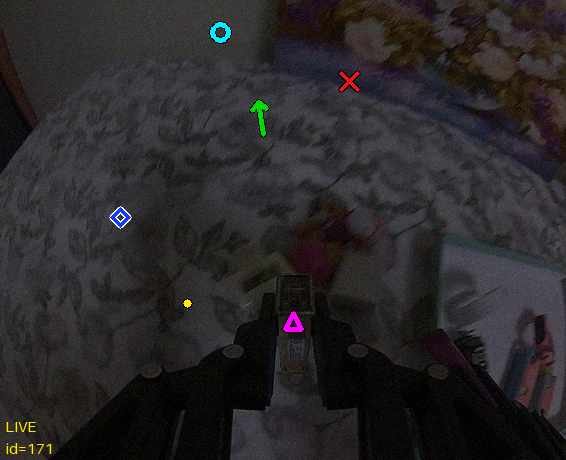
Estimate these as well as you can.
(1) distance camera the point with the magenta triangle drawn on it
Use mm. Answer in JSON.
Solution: {"value_mm": 106}
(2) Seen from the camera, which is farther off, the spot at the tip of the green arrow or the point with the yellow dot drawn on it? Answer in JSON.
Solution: {"value": "spot at the tip of the green arrow"}
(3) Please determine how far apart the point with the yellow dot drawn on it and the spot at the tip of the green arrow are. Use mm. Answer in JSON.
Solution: {"value_mm": 293}
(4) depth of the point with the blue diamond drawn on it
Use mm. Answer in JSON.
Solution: {"value_mm": 261}
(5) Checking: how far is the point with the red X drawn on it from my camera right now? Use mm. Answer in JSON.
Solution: {"value_mm": 378}
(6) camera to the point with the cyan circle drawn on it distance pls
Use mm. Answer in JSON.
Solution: {"value_mm": 401}
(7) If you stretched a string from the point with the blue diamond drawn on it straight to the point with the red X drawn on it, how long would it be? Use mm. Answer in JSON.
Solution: {"value_mm": 391}
